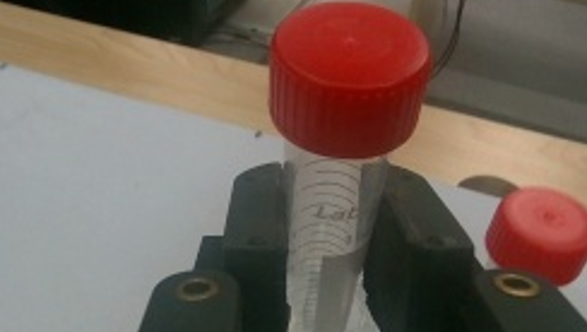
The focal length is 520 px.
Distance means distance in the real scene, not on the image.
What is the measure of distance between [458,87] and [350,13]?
5.421ft

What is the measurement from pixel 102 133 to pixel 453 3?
162.3cm

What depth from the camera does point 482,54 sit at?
1776mm

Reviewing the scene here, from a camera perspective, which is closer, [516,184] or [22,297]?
[22,297]

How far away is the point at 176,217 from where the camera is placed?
11.16 inches

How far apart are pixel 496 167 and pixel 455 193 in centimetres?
6.6

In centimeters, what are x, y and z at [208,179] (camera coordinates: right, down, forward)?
(-5.0, 0.8, 30.6)

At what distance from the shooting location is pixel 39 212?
281 mm

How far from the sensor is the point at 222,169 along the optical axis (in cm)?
31.2

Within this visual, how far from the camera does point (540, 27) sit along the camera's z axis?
76.25 inches

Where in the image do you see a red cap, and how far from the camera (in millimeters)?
(350, 75), 56 millimeters

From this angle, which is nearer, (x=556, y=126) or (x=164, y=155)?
(x=164, y=155)

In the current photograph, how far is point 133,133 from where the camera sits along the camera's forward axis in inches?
13.13

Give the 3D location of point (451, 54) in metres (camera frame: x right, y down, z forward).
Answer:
(0.513, -0.361, 1.749)

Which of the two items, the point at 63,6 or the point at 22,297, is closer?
the point at 22,297

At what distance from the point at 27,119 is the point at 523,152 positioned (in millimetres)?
334

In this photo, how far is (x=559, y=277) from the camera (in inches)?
4.22

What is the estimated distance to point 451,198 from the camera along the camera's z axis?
0.303m
